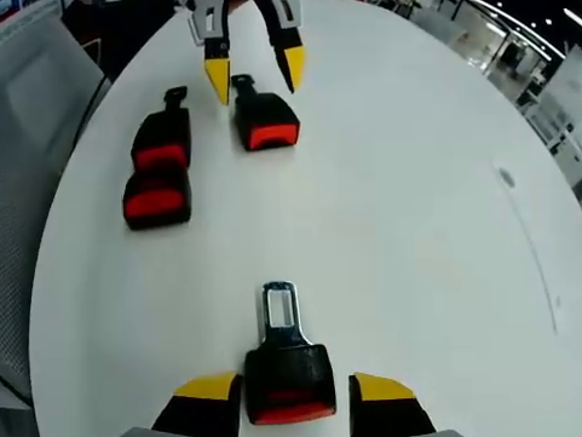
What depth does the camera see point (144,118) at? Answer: 25.3 cm
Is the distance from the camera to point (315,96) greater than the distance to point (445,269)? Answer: yes
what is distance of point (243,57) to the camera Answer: 35.7 cm
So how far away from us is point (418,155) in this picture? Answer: 28.0 cm
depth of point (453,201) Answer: 25.1 cm
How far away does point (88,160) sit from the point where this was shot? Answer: 21.3 cm
